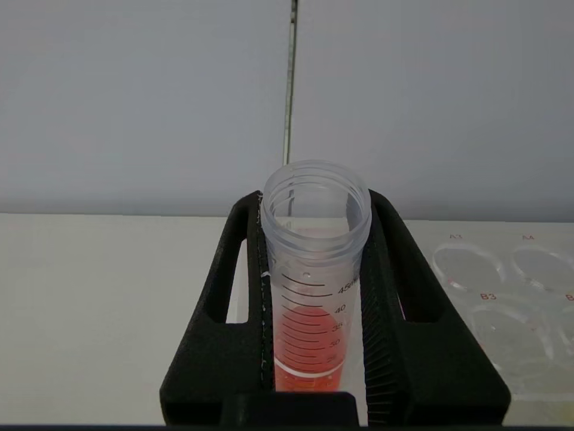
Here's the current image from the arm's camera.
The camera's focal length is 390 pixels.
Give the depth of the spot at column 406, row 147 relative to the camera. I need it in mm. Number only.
284

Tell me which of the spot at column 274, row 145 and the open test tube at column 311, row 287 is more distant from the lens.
spot at column 274, row 145

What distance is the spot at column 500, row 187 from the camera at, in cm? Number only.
31.0

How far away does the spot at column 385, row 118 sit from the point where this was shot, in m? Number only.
0.270

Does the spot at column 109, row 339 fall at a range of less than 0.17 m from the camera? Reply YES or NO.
NO

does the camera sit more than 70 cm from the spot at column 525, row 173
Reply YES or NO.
NO

